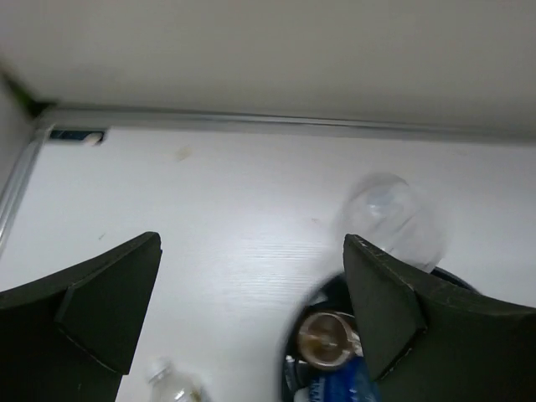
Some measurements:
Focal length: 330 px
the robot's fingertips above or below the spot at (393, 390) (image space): Above.
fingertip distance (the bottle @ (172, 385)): 0.399 meters.
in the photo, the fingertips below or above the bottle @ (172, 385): Above.
